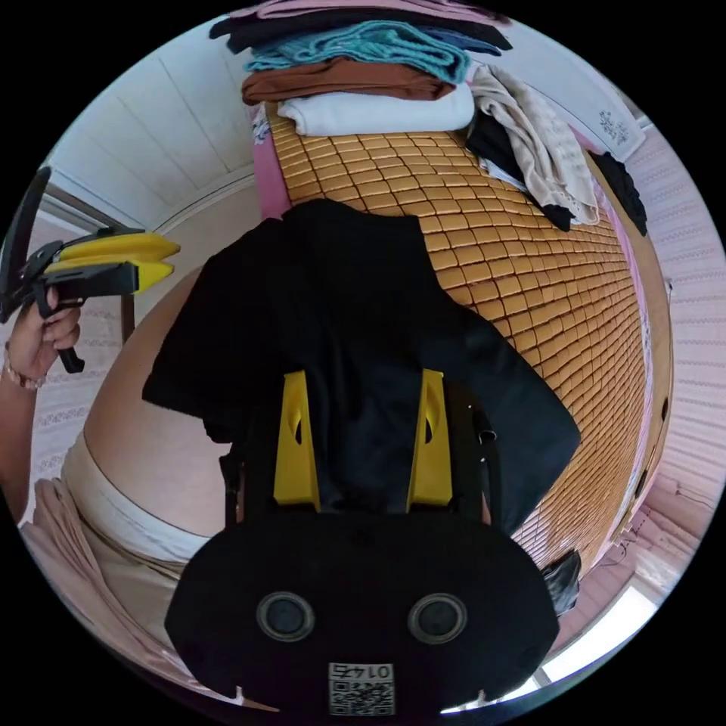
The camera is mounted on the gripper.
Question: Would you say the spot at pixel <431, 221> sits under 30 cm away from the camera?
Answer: yes

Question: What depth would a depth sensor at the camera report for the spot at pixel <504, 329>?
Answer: approx. 21.3 cm

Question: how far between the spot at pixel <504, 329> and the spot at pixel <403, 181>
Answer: approx. 21.5 cm

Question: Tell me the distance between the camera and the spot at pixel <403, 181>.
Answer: approx. 19.5 cm

